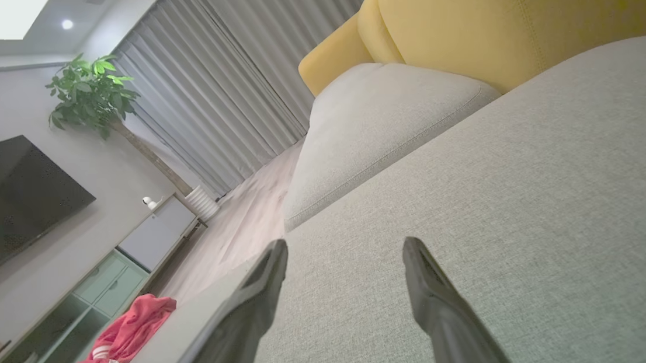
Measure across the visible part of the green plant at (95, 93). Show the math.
True span ~ 74.7 cm
Opposite edges: (56, 126), (117, 75)
Apparent span = sqrt((117 - 56)**2 + (126 - 75)**2) = 80 px
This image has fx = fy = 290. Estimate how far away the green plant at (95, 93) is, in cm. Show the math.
Depth = focal length * true span / apparent span = 290 * 74.7 / 80 = 270.8 cm
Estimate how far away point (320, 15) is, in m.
3.162
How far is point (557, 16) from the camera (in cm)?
43.5
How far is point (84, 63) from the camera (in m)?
2.647
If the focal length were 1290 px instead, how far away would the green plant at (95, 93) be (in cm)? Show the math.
Depth = focal length * true span / apparent span = 1290 * 74.7 / 80 = 1204.5 cm
